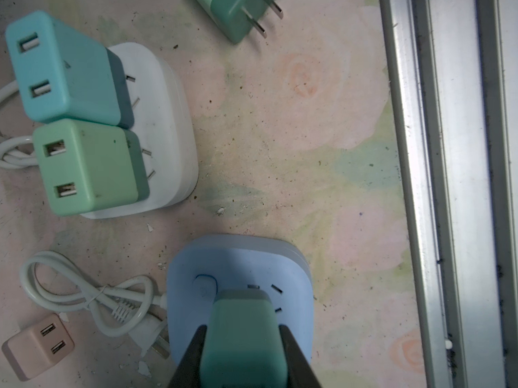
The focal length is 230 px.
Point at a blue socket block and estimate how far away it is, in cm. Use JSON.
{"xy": [70, 75], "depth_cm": 10.0}
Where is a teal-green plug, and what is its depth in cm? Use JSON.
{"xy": [235, 3], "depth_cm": 12.3}
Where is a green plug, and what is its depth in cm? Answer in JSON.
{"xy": [92, 171], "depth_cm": 10.5}
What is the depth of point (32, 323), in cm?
22.6
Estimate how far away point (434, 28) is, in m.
0.128
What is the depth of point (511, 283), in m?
0.139
